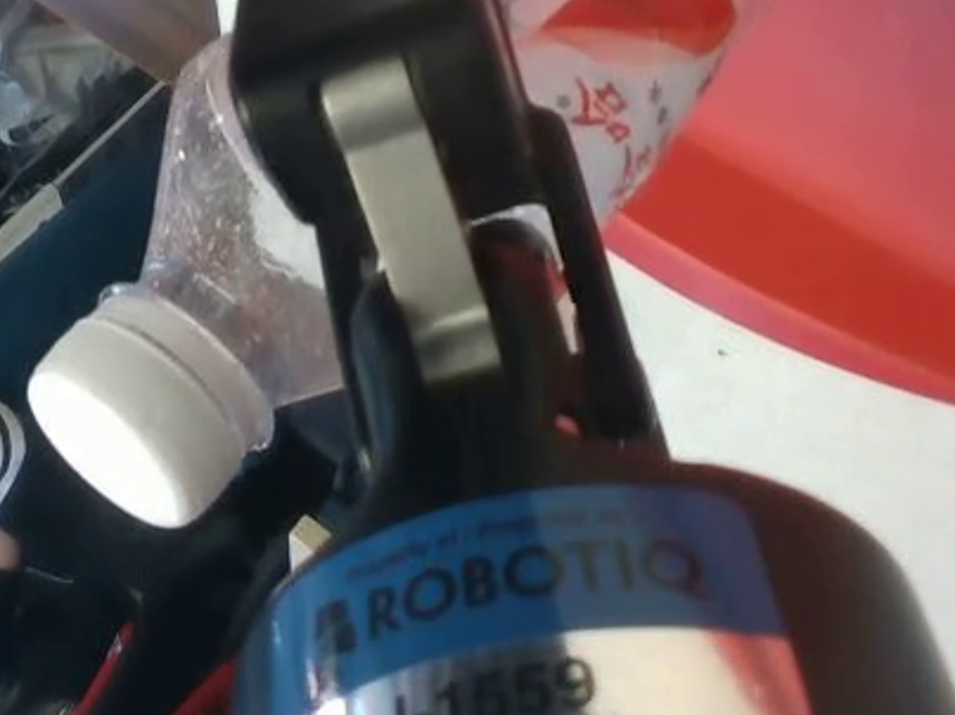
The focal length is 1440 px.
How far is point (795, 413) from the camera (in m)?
0.514
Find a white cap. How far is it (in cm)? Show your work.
Pixel: (143, 401)
Edges: (71, 329), (226, 484)
Size in pixels = √((226 - 71)² + (484 - 329)²) = 219 px
Actual size ≈ 3.5 cm
Distance = focal length × actual size / size in pixels = 1440 × 3.5 / 219 = 23.0 cm
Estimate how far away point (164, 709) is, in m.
2.635
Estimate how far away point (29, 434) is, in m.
1.979
